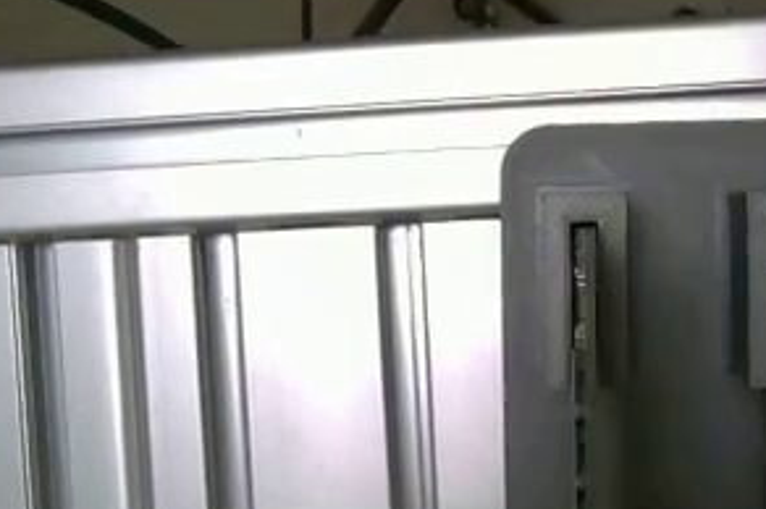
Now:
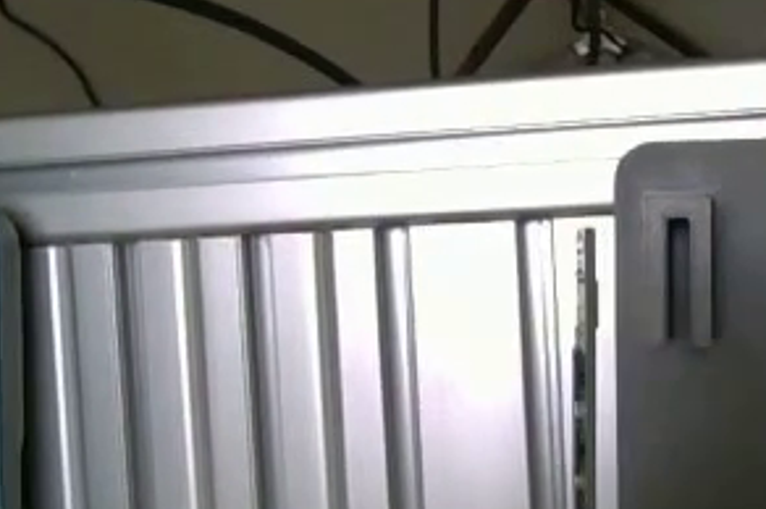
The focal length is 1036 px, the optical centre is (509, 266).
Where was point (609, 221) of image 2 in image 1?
[495, 226]
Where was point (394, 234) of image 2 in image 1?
[220, 243]
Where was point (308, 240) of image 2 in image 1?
[106, 249]
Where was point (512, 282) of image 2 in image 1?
[371, 302]
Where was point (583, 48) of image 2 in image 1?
hidden
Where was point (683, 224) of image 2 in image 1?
[590, 229]
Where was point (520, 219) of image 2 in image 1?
[382, 223]
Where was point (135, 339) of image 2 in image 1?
out of view
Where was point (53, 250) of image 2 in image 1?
out of view
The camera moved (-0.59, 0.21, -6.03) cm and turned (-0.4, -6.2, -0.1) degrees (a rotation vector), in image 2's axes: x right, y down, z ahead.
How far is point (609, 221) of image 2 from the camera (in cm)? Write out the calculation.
In image 1: (495, 226)
Lens distortion: small
Corrected for the turn = (495, 226) rotated by (0.4, 6.2, 0.1) degrees = (607, 219)
Disparity in x = 607 - 609 = -2 px, too small to triangulate
Depth by eye ≈ 27.6 cm
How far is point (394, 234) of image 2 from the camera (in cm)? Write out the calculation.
In image 1: (220, 243)
Lens distortion: small
Corrected for the turn = (220, 243) rotated by (0.4, 6.2, 0.1) degrees = (338, 236)
Disparity in x = 338 - 394 = -56 px
Pixels from centre = 338 - 509 = -171 px
Depth = (focal length · move right - pixels from centre · move ahead) / disparity = (1036 · (-0.59) - (-171) · (-6.03)) / (-56) = (-611.24 - 1031.13) / (-56) = -1642.37 / (-56) = 29.3 cm
